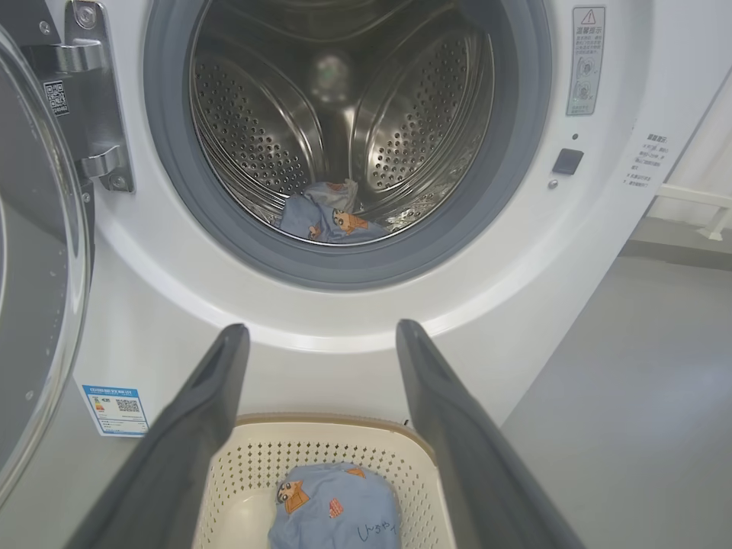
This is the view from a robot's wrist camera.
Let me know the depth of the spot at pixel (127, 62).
24.7 cm
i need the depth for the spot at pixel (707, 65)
29.7 cm
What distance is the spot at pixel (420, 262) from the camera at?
39.2 cm
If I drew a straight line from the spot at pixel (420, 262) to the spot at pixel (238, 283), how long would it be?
19.0 cm
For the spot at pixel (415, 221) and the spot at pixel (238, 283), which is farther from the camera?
the spot at pixel (415, 221)
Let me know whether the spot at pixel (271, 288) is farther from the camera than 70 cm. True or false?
false
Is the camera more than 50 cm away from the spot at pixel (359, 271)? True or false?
false
